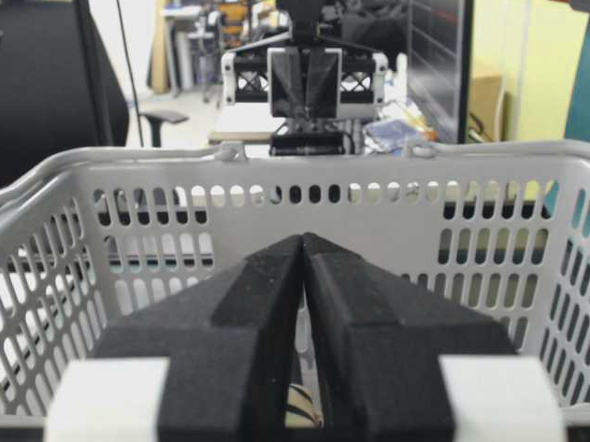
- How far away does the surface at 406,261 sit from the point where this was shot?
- It's about 44.3 cm away.
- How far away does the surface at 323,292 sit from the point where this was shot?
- It's about 12.1 cm away.
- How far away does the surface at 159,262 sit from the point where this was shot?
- It's about 44.7 cm away.
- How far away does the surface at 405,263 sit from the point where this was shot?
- It's about 44.5 cm away.
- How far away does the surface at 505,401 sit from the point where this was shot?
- It's about 7.8 cm away.
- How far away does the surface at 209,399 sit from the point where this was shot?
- It's about 7.8 cm away.
